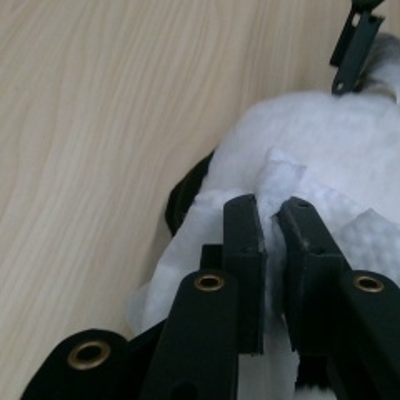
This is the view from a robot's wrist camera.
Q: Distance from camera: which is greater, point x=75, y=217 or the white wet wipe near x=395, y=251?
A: point x=75, y=217
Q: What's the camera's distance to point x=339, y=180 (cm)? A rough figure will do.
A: 10 cm
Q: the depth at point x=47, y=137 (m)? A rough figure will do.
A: 0.26 m
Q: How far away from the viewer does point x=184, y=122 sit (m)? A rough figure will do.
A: 0.27 m
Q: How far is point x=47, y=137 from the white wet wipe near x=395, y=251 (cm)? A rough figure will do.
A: 24 cm
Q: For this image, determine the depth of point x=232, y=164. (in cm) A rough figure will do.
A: 12 cm
